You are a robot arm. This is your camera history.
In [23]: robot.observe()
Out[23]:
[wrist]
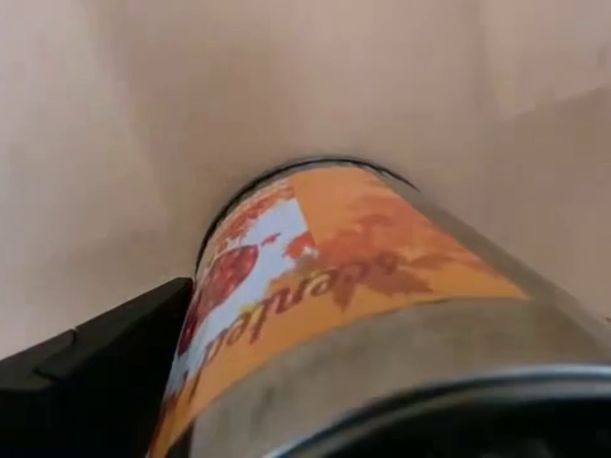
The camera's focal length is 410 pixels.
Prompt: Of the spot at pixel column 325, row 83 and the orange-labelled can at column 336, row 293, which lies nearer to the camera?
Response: the orange-labelled can at column 336, row 293

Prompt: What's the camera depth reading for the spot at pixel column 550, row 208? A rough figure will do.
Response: 14cm

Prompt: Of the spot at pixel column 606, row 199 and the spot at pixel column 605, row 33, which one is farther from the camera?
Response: the spot at pixel column 606, row 199

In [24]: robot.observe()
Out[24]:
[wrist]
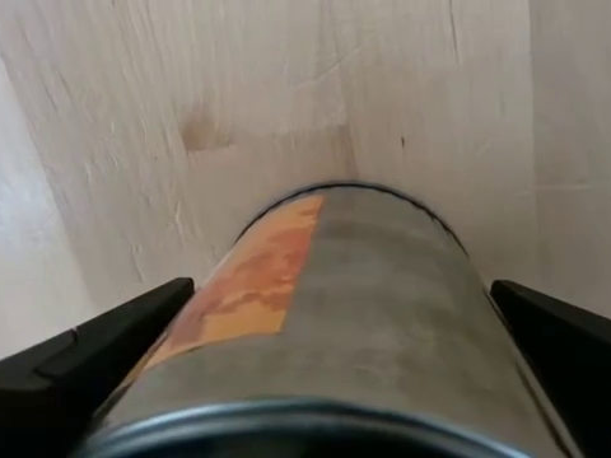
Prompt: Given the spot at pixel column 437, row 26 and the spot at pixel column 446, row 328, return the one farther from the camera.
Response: the spot at pixel column 437, row 26

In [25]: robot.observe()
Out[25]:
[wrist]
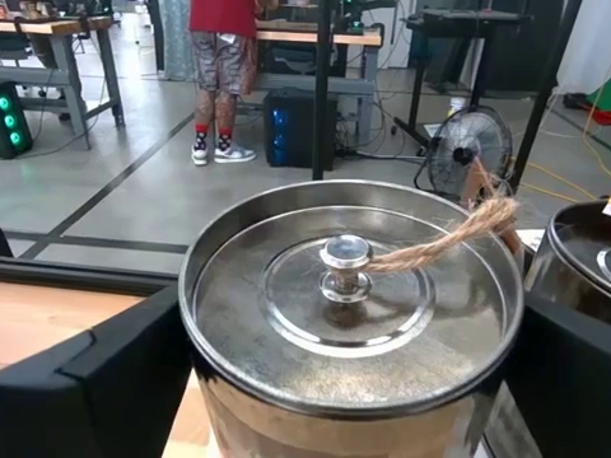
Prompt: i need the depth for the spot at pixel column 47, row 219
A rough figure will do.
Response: 214cm

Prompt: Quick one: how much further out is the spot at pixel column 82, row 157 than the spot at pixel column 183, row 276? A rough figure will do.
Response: 274cm

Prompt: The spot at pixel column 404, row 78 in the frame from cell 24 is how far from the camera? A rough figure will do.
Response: 11cm

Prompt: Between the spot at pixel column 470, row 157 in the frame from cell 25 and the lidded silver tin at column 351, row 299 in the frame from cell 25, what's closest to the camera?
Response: the lidded silver tin at column 351, row 299 in the frame from cell 25

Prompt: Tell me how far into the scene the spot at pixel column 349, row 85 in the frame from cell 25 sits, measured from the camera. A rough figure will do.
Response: 270cm

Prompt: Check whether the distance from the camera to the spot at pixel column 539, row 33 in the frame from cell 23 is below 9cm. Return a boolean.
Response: false

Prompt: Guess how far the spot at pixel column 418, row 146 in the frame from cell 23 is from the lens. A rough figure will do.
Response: 12cm

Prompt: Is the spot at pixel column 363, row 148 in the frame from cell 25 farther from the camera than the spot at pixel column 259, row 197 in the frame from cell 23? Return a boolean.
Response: true

